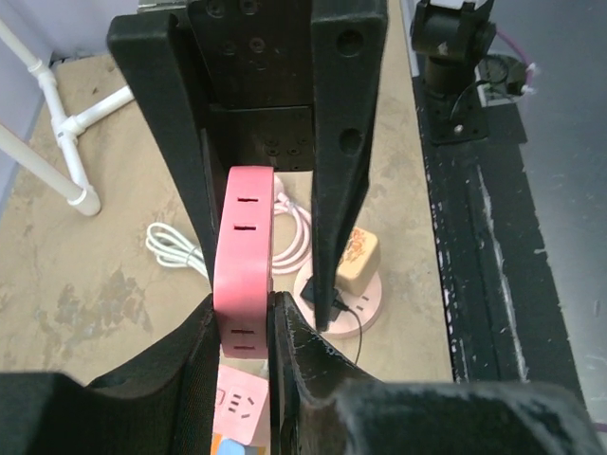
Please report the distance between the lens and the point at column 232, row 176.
14.0 cm
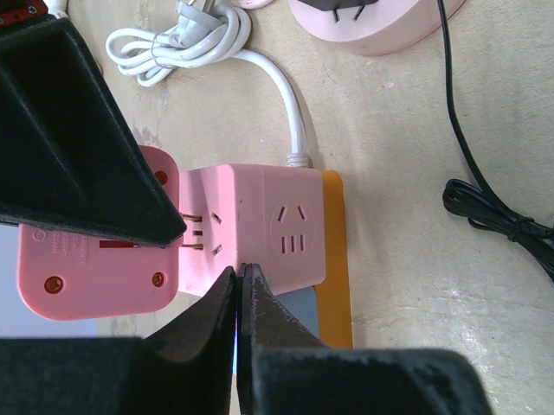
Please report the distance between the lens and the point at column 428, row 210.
18.5 cm
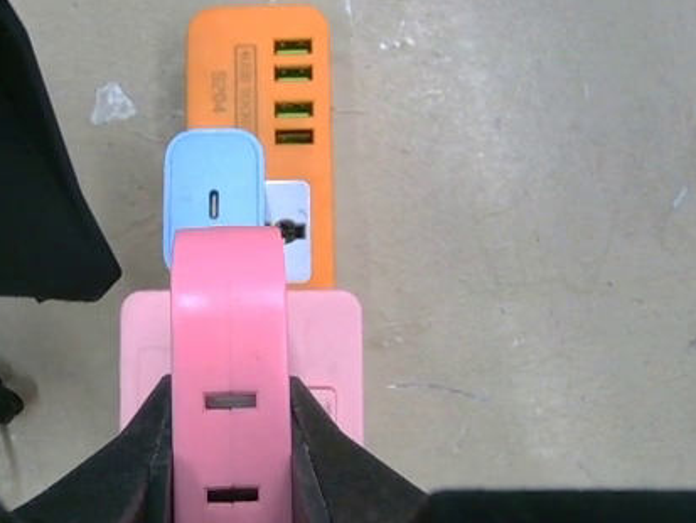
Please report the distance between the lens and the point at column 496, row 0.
29.0 cm
